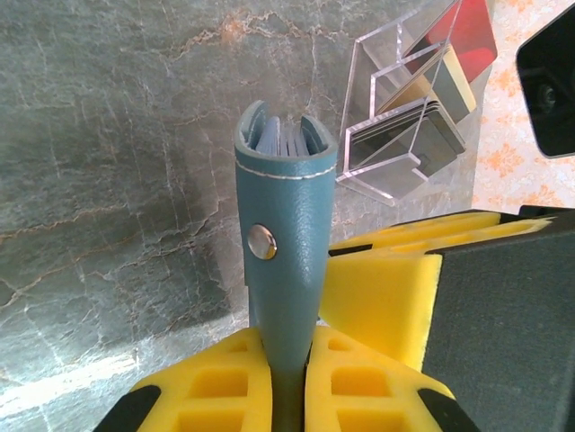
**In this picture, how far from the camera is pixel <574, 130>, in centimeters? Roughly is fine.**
12 centimeters

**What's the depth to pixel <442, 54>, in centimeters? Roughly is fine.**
20 centimeters

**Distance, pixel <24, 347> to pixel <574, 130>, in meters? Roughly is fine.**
0.19 meters

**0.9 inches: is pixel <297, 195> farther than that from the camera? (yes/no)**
Yes

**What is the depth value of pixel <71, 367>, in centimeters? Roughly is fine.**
11 centimeters

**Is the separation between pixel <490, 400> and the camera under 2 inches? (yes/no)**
No

